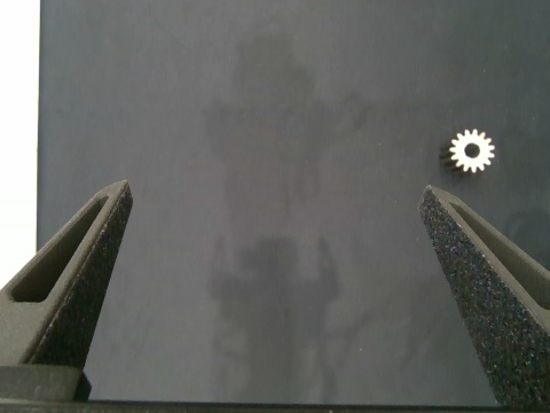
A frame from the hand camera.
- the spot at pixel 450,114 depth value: 407 millimeters
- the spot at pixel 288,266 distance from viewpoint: 400 millimeters
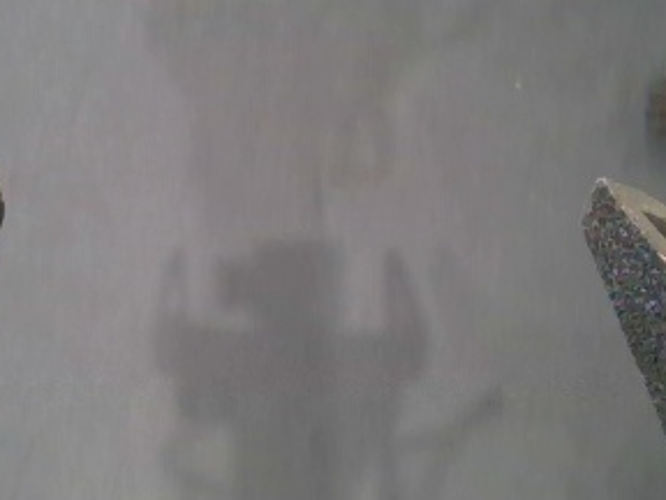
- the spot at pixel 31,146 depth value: 372 millimeters
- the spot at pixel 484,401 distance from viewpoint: 388 millimeters
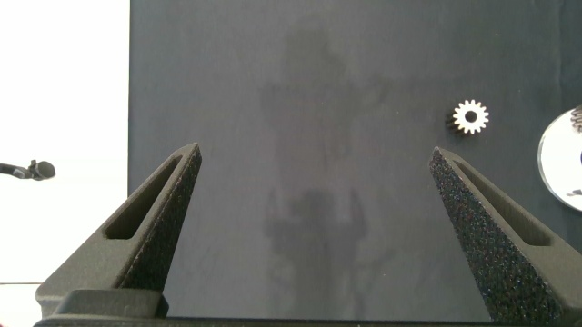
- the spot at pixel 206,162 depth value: 417 millimeters
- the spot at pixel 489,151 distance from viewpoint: 380 millimeters
